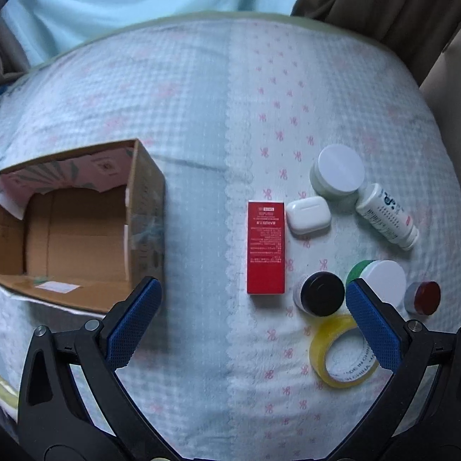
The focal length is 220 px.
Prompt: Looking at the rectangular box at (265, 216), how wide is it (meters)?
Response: ~0.040 m

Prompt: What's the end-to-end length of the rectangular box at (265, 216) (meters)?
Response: ~0.101 m

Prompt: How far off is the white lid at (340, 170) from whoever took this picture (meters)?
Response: ~0.261 m

